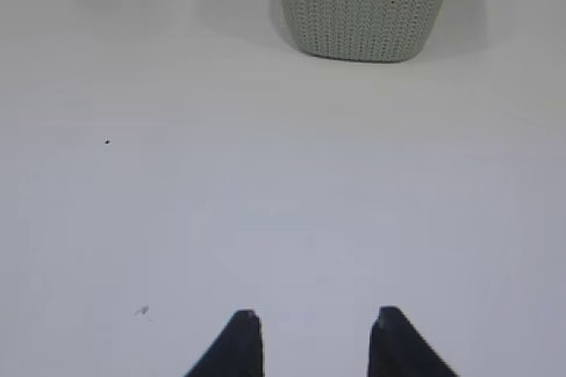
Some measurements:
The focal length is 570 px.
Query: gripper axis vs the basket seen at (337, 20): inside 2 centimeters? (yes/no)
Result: No
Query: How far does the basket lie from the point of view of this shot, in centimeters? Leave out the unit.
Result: 48.3
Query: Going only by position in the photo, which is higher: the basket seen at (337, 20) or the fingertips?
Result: The basket seen at (337, 20)
